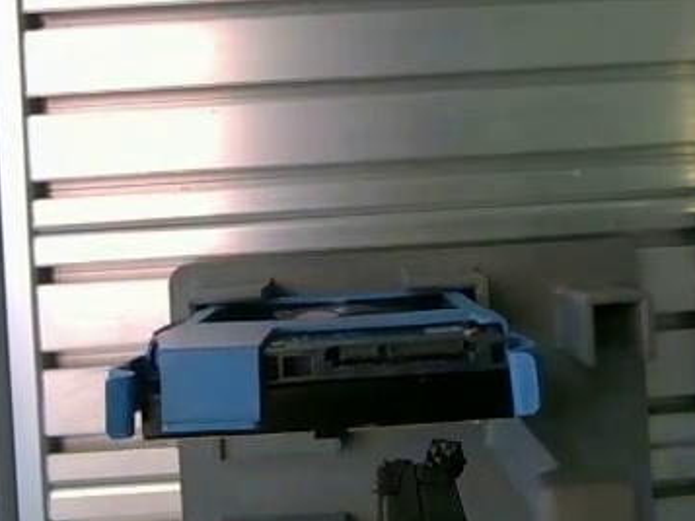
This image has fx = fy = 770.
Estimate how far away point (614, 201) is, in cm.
36.6
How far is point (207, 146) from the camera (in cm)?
36.1
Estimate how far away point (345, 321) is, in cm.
25.1
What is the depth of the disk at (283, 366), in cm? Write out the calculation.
Physical span: about 11.1 cm
Endpoints: (109, 373), (537, 358)
Span in the image = sqrt((537 - 109)^2 + (373 - 358)^2) = 428 px
Depth = focal length * physical span / span in the image = 770 * 11.1 / 428 = 20.0 cm
